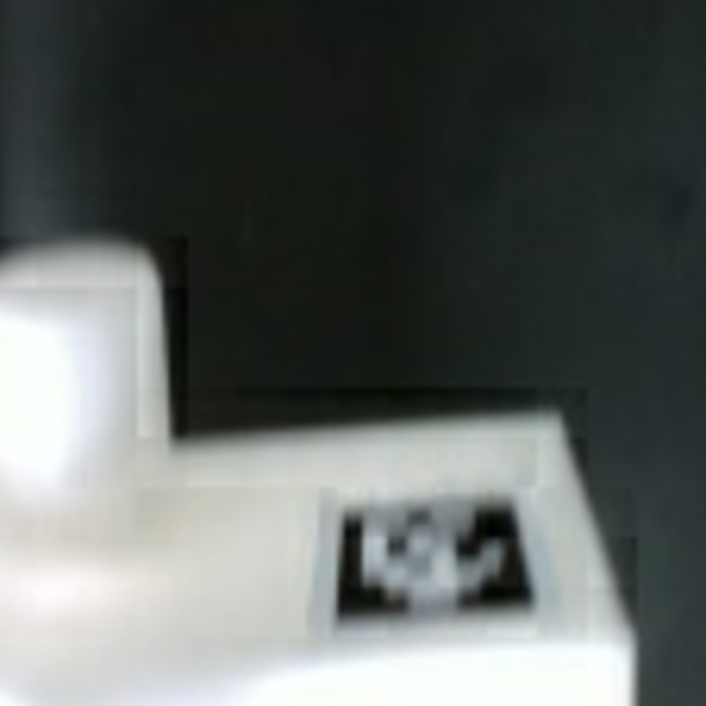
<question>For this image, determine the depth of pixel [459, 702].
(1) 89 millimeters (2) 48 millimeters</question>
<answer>1</answer>
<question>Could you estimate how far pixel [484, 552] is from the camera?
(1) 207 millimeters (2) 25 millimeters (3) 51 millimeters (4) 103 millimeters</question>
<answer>4</answer>
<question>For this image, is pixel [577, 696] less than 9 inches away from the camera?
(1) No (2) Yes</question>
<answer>2</answer>
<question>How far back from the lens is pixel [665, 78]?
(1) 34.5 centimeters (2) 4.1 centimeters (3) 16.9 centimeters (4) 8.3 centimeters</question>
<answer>3</answer>
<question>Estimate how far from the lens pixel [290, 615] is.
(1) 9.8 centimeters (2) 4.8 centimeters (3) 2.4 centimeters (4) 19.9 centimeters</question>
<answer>1</answer>
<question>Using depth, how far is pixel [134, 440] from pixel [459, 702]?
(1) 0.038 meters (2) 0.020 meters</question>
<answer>1</answer>
